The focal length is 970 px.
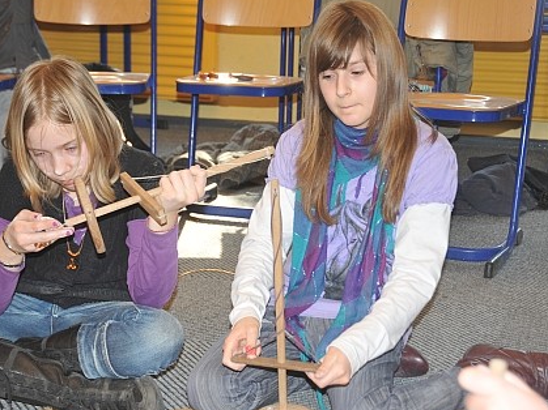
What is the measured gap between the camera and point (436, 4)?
2452 mm

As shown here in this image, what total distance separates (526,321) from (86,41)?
265 centimetres

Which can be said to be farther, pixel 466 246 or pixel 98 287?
pixel 466 246

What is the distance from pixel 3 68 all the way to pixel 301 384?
153 centimetres

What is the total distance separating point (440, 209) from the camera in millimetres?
1397

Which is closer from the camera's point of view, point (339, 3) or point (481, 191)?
point (339, 3)

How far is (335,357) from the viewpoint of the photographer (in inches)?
48.5

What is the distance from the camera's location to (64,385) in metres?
1.46

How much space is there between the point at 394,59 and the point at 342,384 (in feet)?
1.51

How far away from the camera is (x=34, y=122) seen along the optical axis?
1.39 m

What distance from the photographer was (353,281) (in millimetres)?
1425

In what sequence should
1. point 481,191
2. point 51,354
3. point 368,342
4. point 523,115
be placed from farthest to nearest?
point 481,191
point 523,115
point 51,354
point 368,342

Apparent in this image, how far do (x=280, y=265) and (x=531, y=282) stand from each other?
38.1 inches

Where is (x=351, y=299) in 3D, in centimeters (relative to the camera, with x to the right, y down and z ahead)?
(11, 14, 142)

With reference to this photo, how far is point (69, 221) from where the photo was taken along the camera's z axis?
50.8 inches

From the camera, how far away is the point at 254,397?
1442mm

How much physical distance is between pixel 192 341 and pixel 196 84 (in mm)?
882

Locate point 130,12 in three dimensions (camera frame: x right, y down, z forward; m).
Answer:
(-0.42, -0.56, 2.81)

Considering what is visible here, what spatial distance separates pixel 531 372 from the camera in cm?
151

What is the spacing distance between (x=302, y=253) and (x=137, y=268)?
0.25 metres

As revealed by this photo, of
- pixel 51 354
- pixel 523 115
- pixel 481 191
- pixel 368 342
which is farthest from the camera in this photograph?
pixel 481 191

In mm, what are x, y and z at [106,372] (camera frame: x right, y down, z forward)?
(-254, 255, 1471)

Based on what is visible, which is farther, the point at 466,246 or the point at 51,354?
the point at 466,246
